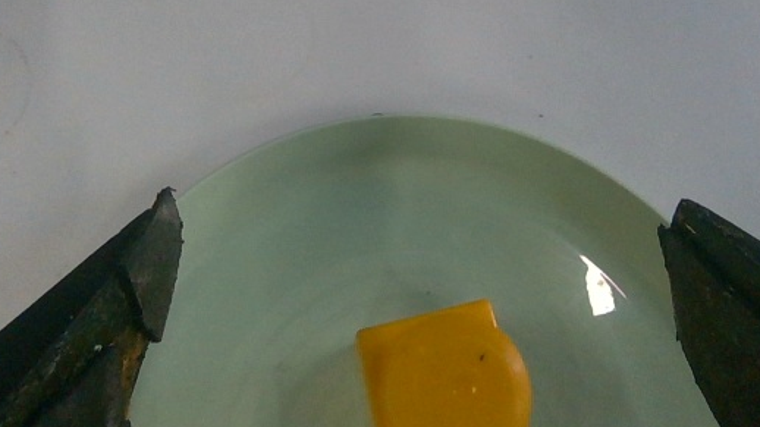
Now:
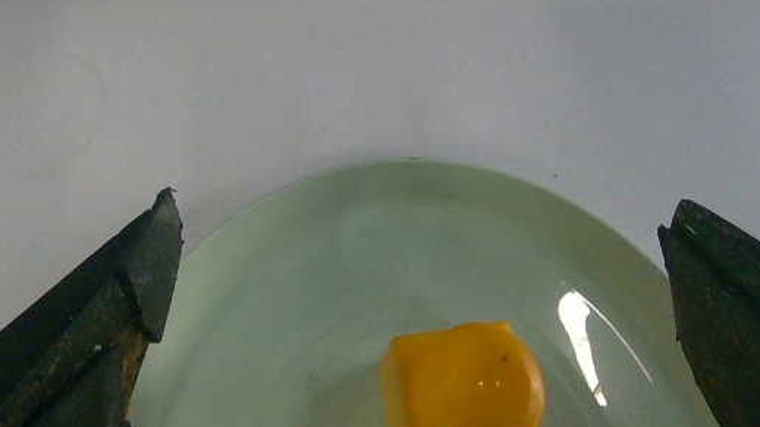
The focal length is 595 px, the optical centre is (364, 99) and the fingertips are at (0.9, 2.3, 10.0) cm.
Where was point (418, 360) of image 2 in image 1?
[388, 358]
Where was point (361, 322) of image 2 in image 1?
[334, 300]
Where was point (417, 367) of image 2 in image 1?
[386, 367]
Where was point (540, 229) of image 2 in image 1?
[528, 180]
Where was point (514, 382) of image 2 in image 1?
[493, 384]
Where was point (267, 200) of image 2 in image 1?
[219, 173]
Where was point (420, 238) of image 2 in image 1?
[395, 201]
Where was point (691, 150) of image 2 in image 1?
[694, 76]
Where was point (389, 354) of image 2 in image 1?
[356, 348]
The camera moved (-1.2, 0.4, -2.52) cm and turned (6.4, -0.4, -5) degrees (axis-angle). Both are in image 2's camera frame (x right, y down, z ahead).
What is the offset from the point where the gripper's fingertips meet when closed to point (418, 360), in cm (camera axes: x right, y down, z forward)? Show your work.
Match in image 1: (388, 358)
Lens distortion: small
Without the rotation = (388, 358) rotated by (-6.4, 0.4, 5) degrees = (367, 443)
Disparity in y = 443 - 360 = 83 px
Pixels from centre = 443 - 99 = 344 px
Depth = (focal length * move down - pixels from centre * move ahead) / disparity = (595 * 0.4 - 344 * (-2.52)) / 83 = (238 - (-866.88)) / 83 = 1104.88 / 83 = 13.3 cm
Right of the camera = (x - centre x) * depth / focal length = (418 - 364) * 13.3 / 595 = 1.2 cm
Down from the camera = (y - centre y) * depth / focal length = (360 - 99) * 13.3 / 595 = 5.8 cm
Offset = (right, down, depth) - fingertips = (1.2, 5.8, 13.3) - (0.9, 2.3, 10.0) = (0.3, 3.5, 3.3) cm
Is that point where the fingertips would close? no
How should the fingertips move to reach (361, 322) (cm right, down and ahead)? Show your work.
Match in image 1: (334, 300)
Lens distortion: small
Without the rotation = (334, 300) rotated by (-6.4, 0.4, 5) degrees = (316, 374)
Disparity in y = 374 - 322 = 52 px
Pixels from centre = 374 - 99 = 275 px
Depth = (focal length * move down - pixels from centre * move ahead) / disparity = (595 * 0.4 - 275 * (-2.52)) / 52 = (238 - (-693)) / 52 = 931 / 52 = 17.9 cm
Right of the camera = (x - centre x) * depth / focal length = (361 - 364) * 17.9 / 595 = -0.1 cm
Down from the camera = (y - centre y) * depth / focal length = (322 - 99) * 17.9 / 595 = 6.7 cm
Offset = (right, down, depth) - fingertips = (-0.1, 6.7, 17.9) - (0.9, 2.3, 10.0) = (-1.0, 4.4, 7.9) cm
Is that point where the fingertips would close? no
